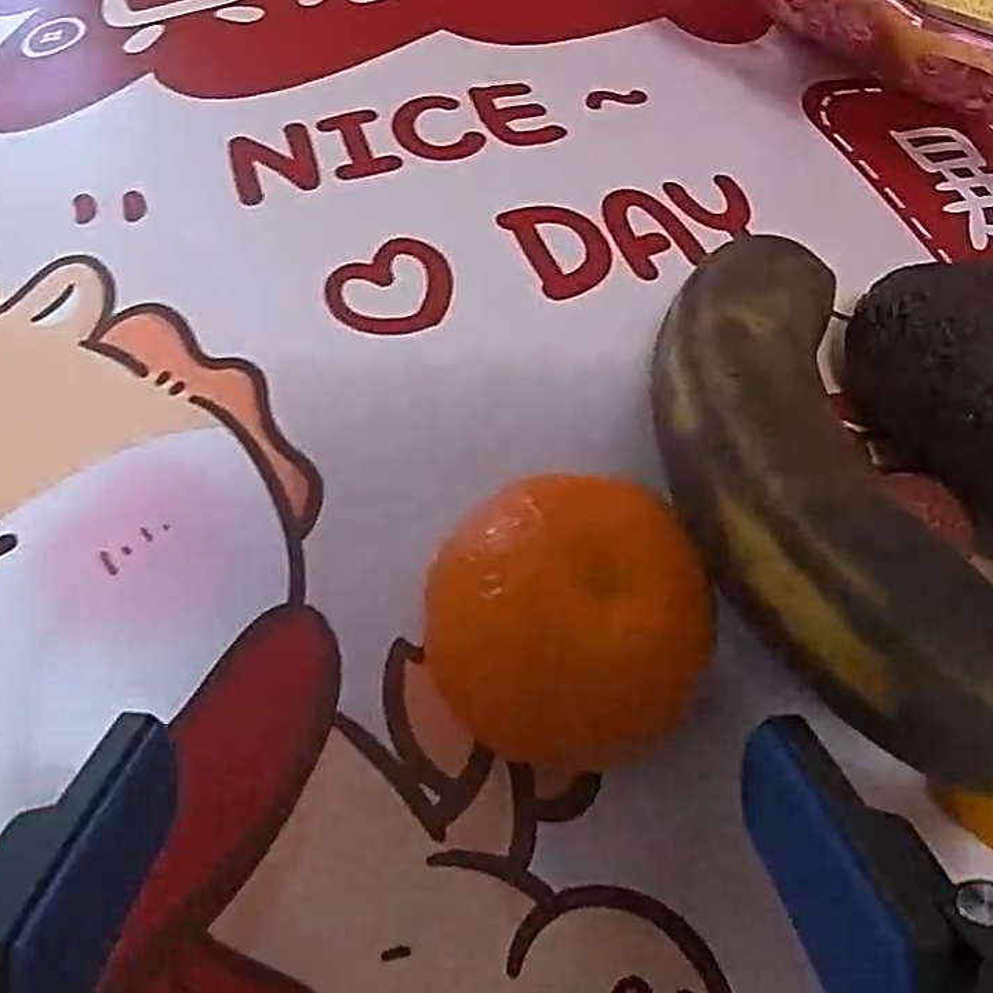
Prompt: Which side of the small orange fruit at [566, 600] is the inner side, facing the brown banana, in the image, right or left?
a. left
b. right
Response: b

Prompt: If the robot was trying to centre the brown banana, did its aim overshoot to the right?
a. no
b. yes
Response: a

